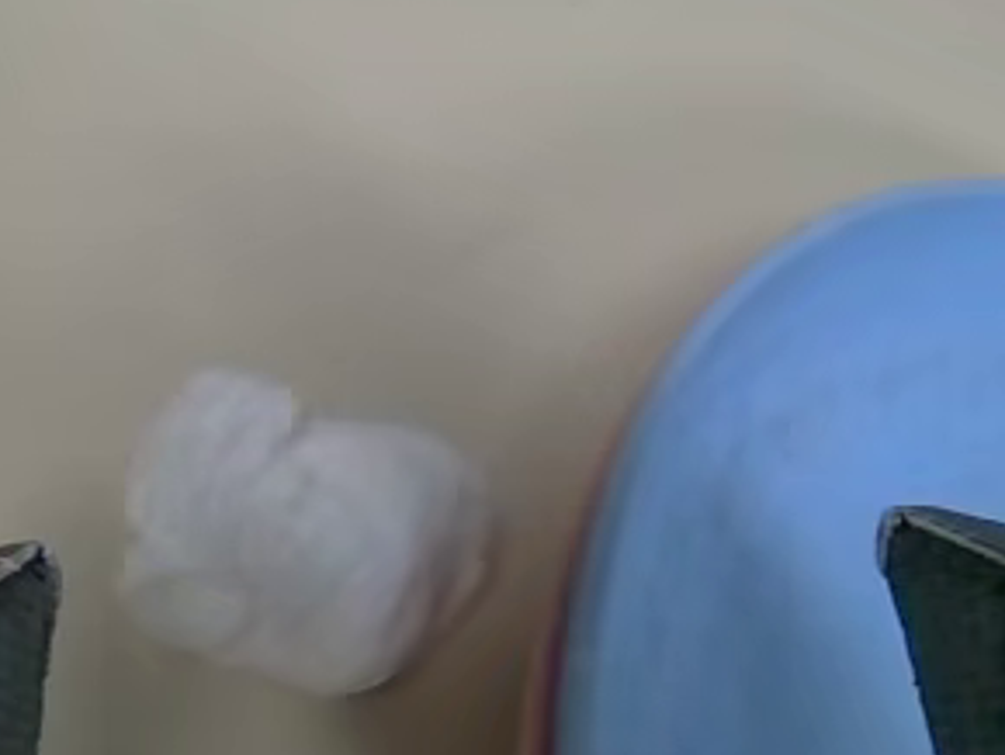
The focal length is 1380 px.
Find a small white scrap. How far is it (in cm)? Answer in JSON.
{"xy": [303, 548], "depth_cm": 14.0}
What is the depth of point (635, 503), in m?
0.145
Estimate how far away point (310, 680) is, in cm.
14.6
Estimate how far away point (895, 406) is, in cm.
18.1
